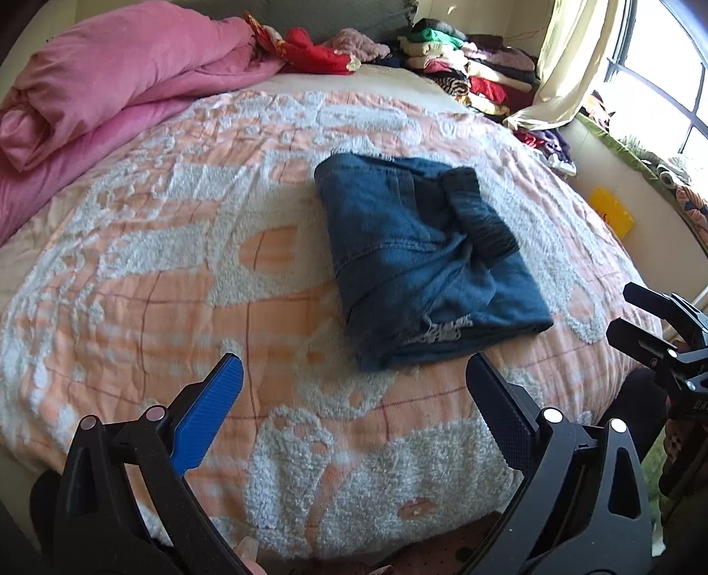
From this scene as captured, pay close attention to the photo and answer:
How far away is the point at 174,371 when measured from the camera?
0.461 feet

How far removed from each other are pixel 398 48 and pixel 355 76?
95.2cm

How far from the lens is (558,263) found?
26.8 cm

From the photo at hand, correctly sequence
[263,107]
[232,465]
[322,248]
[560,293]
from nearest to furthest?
[232,465] < [322,248] < [560,293] < [263,107]

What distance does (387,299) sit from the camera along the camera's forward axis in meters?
0.14

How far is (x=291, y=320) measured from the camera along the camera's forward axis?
17.4 cm

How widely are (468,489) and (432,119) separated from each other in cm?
63.9

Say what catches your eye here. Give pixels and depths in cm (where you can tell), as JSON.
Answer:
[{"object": "pink quilt", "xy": [112, 82]}, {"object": "fuzzy tufted bedspread", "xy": [183, 247], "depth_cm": 19.7}]

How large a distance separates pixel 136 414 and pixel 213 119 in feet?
1.45

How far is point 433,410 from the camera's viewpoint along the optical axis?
16.1 centimetres

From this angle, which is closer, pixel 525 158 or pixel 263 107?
pixel 263 107

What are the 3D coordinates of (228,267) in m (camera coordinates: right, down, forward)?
(-0.094, -0.015, 0.190)

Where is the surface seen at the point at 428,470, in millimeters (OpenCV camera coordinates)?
(47, 115, 141)

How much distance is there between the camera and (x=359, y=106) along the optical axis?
0.50m

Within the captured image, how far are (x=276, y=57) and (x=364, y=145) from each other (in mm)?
840

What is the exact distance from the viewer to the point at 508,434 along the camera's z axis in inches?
2.74

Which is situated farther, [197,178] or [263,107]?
[263,107]

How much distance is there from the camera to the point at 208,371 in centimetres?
14.6
